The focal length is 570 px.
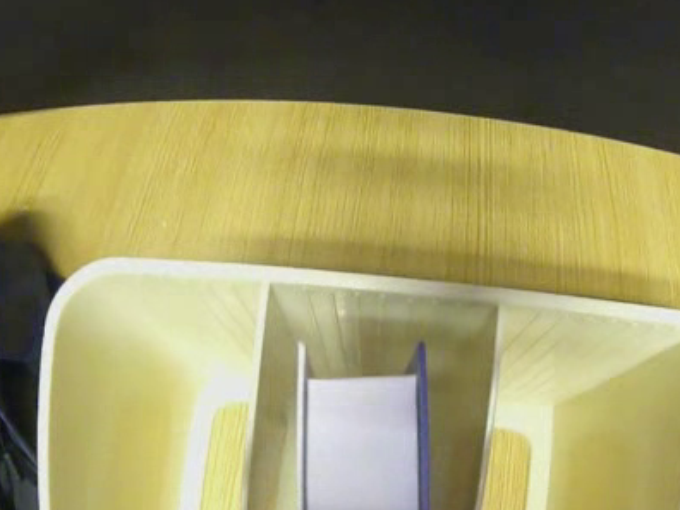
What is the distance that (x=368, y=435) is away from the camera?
0.131m

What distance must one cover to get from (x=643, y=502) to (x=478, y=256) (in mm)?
222

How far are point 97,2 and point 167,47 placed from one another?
69mm

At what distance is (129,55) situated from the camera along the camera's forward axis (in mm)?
360

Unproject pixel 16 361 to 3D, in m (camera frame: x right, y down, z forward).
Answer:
(-0.207, 0.068, 0.303)

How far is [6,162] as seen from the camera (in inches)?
17.92

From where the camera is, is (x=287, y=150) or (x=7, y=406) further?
(x=287, y=150)

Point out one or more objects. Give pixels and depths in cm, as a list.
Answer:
- bookshelf [129,406]: 26.5 cm

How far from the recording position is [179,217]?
1.320ft

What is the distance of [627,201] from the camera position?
39.2 cm

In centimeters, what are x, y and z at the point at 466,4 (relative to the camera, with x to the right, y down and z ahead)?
(7.0, -16.6, 28.2)

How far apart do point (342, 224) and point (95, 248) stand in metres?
0.192

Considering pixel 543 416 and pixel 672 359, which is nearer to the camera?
pixel 672 359

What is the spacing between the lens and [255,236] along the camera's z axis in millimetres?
392

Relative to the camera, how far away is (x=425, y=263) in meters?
0.376

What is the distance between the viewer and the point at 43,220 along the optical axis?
425 millimetres

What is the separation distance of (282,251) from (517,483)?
0.777ft
